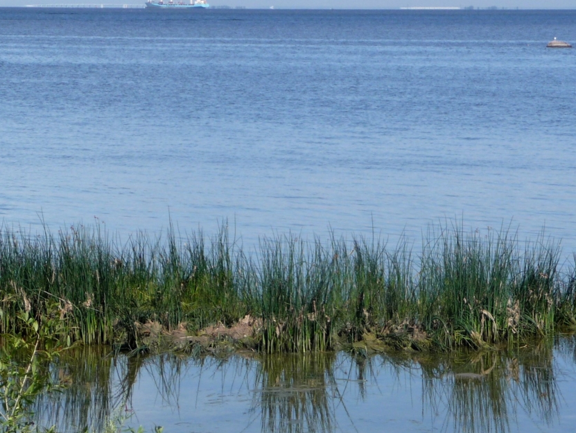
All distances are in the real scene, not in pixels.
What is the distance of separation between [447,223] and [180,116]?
37.3 metres

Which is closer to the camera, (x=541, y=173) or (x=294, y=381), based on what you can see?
(x=294, y=381)

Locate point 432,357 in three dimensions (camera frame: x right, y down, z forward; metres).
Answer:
(1.39, 1.36, 22.17)

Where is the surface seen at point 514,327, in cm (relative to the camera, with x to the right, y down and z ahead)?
(225, 110, 2284)

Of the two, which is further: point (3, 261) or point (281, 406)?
point (3, 261)

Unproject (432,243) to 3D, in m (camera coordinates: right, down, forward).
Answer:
(1.93, 0.36, 30.71)

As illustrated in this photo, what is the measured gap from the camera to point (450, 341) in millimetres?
22529

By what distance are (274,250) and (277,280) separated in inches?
206

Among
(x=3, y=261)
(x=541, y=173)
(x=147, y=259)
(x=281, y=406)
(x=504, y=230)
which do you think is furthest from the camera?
(x=541, y=173)

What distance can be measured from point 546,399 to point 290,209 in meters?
17.2

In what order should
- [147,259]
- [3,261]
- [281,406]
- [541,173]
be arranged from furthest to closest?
[541,173] > [147,259] > [3,261] > [281,406]

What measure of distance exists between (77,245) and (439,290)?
395cm

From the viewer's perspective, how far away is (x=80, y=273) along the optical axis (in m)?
22.5

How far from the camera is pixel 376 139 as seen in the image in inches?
2321

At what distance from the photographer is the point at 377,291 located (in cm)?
2344

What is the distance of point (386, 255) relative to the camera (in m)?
26.2

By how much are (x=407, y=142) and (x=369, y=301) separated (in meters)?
34.5

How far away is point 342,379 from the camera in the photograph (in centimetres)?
2089

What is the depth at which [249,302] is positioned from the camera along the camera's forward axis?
76.0 feet

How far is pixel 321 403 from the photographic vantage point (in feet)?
64.0

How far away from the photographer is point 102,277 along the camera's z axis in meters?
22.6

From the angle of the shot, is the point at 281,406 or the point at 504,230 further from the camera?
the point at 504,230

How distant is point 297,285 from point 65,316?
92.7 inches
